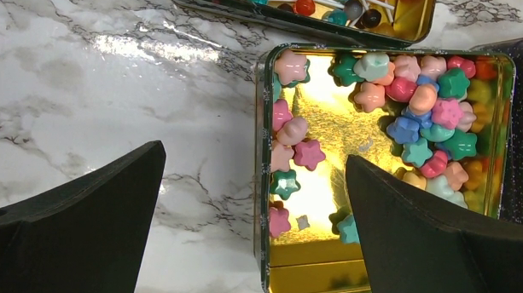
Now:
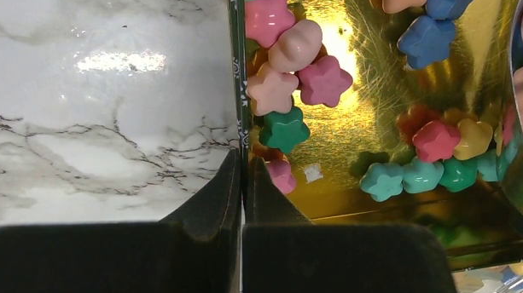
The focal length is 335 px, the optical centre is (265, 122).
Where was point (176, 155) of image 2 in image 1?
[231, 202]
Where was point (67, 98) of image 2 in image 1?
[175, 155]
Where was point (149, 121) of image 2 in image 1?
[219, 175]
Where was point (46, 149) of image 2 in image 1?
hidden
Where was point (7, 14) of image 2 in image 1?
[159, 105]
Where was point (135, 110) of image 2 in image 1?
[212, 167]
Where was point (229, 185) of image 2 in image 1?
on the gripper
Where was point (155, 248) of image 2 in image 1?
on the gripper
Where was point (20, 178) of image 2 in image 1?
hidden
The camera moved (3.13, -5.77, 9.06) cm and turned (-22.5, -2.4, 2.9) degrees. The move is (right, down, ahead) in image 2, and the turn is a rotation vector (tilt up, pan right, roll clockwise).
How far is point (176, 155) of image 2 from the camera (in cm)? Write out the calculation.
Match in image 1: (231, 202)
Lens distortion: small
Corrected for the turn = (231, 202) rotated by (22.5, 2.4, -2.9) degrees = (246, 70)
Parallax in y = 70 − 155 = -85 px
Pixels from centre = 70 − 122 = -52 px
Depth = (focal length × move down − pixels from centre × move ahead) ÷ parallax = (335 × (-5.77) − (-52) × 9.06) ÷ (-85) = (-1932.95 − (-471.12)) ÷ (-85) = -1461.83 ÷ (-85) = 17.2 cm
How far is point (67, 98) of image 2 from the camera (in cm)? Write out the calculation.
Match in image 1: (175, 155)
Lens distortion: small
Corrected for the turn = (175, 155) rotated by (22.5, 2.4, -2.9) degrees = (185, 25)
Parallax in x = 185 − 67 = 118 px
Pixels from centre = 185 − 265 = -80 px
Depth = (focal length × move right − pixels from centre × move ahead) ÷ parallax = (335 × 3.13 − (-80) × 9.06) ÷ 118 = (1048.55 − (-724.8)) ÷ 118 = 1773.35 ÷ 118 = 15.0 cm
